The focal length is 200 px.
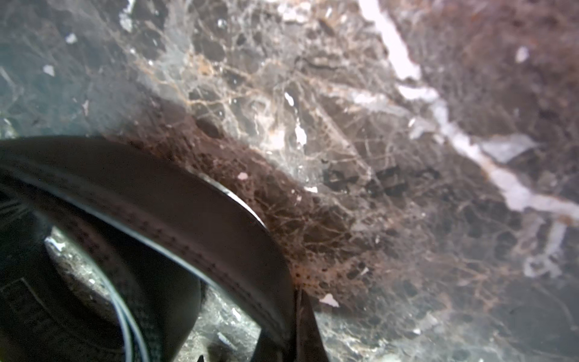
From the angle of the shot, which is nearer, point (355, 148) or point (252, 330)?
point (355, 148)

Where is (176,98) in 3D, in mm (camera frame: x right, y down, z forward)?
(-45, -33, 83)

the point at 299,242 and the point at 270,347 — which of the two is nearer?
the point at 270,347

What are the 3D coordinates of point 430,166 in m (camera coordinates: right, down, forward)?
(0.050, -0.006, 0.071)

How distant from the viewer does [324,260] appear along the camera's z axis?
0.289 feet

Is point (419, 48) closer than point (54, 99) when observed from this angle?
Yes

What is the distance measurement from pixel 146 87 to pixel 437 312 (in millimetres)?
149

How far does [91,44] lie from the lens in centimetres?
8.4

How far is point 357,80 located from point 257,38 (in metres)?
0.04

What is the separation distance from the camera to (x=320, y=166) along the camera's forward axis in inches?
3.08

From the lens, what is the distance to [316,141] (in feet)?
0.25

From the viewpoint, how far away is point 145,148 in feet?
0.30

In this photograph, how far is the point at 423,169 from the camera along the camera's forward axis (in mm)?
71

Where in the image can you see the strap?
[188, 213]

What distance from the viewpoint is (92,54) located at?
0.09 meters

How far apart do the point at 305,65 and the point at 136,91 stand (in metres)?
0.07

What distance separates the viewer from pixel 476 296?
0.08 m

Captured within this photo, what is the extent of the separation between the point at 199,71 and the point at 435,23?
0.08 m
